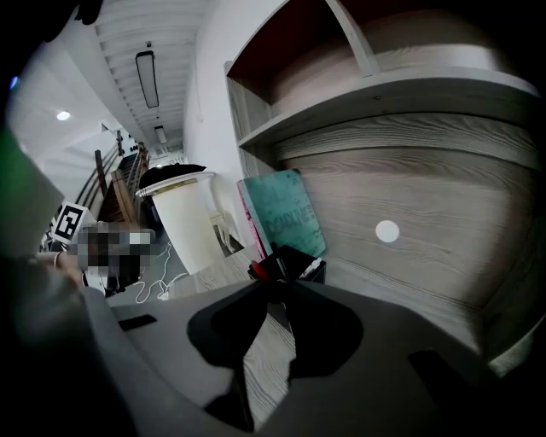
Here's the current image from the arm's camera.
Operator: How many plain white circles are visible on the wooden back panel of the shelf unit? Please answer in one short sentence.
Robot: There is one white circle on the panel.
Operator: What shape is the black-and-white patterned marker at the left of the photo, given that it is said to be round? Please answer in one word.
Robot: Square
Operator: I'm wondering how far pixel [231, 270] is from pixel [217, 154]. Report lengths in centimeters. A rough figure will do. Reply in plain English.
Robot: approx 87cm
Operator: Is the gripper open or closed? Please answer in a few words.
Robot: It appears slightly open.
